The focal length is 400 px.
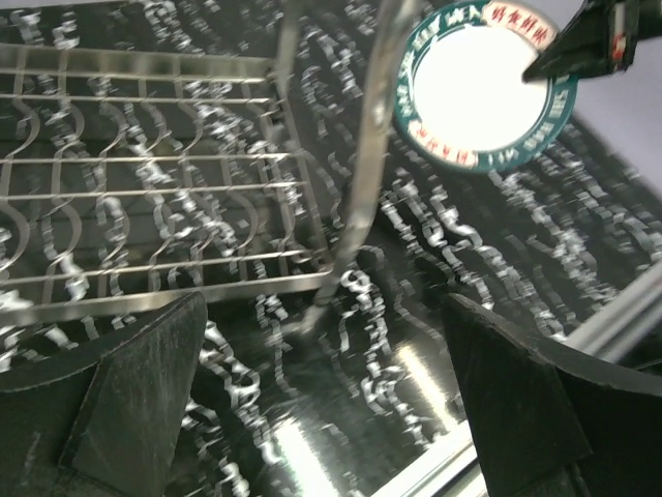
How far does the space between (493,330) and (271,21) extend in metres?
0.671

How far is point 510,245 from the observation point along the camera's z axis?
52.2 cm

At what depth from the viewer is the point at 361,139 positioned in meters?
0.271

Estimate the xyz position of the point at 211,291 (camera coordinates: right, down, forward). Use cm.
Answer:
(-9.8, 3.2, 32.5)

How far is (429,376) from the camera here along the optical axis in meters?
0.409

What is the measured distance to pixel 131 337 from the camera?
0.097 m

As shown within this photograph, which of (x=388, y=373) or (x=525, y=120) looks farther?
(x=525, y=120)

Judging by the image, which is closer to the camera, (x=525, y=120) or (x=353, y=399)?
(x=353, y=399)

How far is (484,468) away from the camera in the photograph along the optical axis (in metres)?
0.111

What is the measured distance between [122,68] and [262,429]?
0.408 m

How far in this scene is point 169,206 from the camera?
432 mm

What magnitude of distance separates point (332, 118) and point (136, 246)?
0.310m

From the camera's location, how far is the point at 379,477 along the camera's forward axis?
1.152ft

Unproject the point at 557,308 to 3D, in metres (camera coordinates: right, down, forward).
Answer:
(0.275, 0.068, 0.491)

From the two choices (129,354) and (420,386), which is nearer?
(129,354)

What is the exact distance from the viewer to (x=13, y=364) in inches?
12.86

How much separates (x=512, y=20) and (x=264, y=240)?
1.235ft
